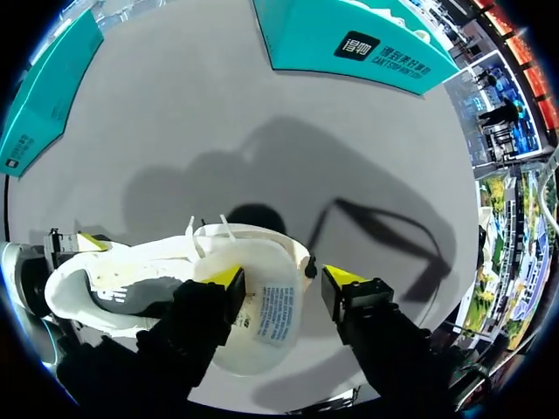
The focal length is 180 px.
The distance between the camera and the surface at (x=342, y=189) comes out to 23cm.
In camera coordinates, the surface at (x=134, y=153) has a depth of 17cm.
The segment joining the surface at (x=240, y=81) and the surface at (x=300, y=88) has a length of 8cm.
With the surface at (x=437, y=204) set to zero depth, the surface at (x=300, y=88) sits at -5cm.
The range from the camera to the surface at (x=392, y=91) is 27cm.
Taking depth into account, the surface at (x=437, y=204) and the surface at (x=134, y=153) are 51cm apart.
